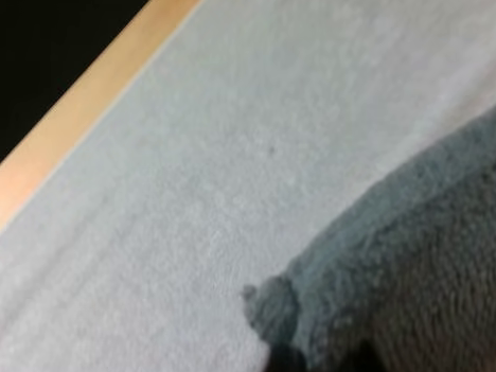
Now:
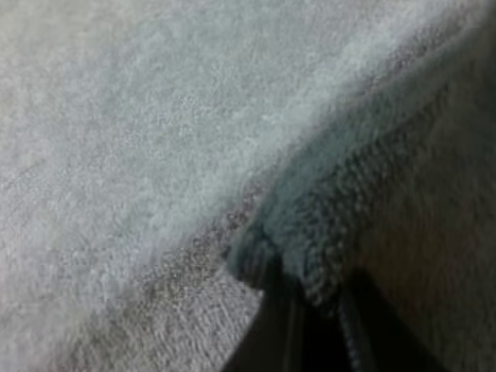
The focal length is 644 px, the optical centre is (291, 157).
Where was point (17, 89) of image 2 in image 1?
[144, 281]
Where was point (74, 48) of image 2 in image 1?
[170, 248]
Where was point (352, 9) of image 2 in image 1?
[327, 191]
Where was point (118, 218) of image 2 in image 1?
[211, 353]
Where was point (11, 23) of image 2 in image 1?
[133, 239]
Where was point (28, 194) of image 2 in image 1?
[161, 345]
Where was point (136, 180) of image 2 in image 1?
[217, 327]
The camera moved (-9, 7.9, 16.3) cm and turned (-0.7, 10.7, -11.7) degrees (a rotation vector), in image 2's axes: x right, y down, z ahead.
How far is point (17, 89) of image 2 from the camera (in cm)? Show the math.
Same point in image 1: (144, 281)
Lens distortion: small
Without the rotation = (144, 281) rotated by (0.7, -10.7, 11.7) degrees = (-12, 234)
Disparity in y = 234 − 89 = 145 px
Pixels from centre = 234 − 157 = 77 px
Depth = (focal length × move down − pixels from centre × move ahead) ÷ disparity = (644 × 7.9 − 77 × 16.3) ÷ 145 = (5087.6 − 1255.1) ÷ 145 = 3832.5 ÷ 145 = 26.4 cm
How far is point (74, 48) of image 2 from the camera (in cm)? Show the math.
Same point in image 1: (170, 248)
Lens distortion: small
Without the rotation = (170, 248) rotated by (0.7, -10.7, 11.7) degrees = (24, 204)
Disparity in y = 204 − 48 = 156 px
Pixels from centre = 204 − 157 = 47 px
Depth = (focal length × move down − pixels from centre × move ahead) ÷ disparity = (644 × 7.9 − 47 × 16.3) ÷ 156 = (5087.6 − 766.1) ÷ 156 = 4321.5 ÷ 156 = 27.7 cm
